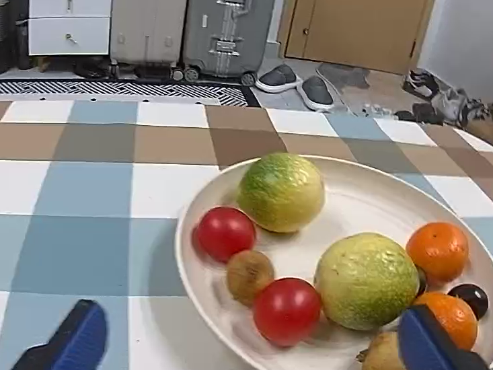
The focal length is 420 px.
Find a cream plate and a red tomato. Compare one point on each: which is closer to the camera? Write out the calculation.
Cream plate: pixel (372, 202), depth: about 30.0 cm
Red tomato: pixel (288, 311), depth: about 17.5 cm
Comparison: 17.5 < 30.0
Closer: red tomato
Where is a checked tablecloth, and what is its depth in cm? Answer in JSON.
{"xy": [9, 208], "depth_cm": 23.7}
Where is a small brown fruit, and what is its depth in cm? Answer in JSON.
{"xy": [383, 363], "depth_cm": 16.5}
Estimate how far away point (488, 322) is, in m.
0.202
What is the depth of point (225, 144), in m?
0.349
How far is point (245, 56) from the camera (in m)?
1.641
